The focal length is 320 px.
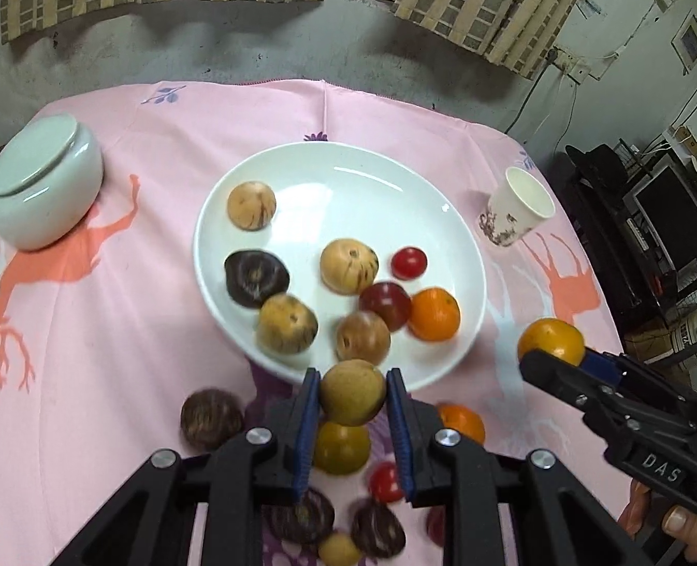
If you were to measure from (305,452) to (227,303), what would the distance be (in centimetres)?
15.6

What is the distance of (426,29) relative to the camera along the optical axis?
66.2 centimetres

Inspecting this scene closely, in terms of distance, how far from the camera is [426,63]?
2.516 feet

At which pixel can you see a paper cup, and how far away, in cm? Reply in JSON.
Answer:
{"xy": [518, 216], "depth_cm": 29.8}

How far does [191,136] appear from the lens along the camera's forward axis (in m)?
0.288

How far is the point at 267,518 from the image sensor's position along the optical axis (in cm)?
15.9

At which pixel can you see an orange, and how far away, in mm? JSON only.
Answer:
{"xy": [433, 313], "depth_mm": 234}

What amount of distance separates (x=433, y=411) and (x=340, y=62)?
93.9 centimetres

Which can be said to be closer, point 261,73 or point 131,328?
point 131,328

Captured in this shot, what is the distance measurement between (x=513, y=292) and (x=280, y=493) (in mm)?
332

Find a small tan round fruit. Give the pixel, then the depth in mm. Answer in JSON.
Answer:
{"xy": [352, 390], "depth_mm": 108}

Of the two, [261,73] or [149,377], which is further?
[261,73]

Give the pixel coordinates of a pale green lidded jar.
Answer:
(41, 185)

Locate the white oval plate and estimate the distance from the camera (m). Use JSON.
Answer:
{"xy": [404, 200], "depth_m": 0.329}

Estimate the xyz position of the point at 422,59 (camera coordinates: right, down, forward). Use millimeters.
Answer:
(215, -663, 753)

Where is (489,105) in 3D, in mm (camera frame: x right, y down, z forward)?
(480, -616, 895)

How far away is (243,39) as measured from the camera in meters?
0.627

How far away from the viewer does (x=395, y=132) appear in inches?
15.72

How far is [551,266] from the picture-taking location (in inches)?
14.41

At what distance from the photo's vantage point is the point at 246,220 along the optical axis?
0.247 meters

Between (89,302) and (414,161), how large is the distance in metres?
0.382

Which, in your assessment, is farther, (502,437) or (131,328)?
(502,437)
